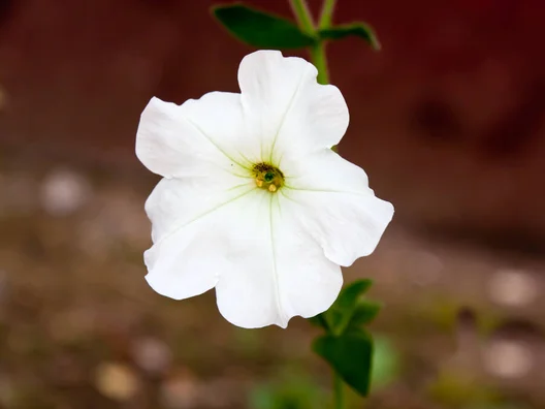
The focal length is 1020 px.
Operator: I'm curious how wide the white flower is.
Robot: 0.06 m
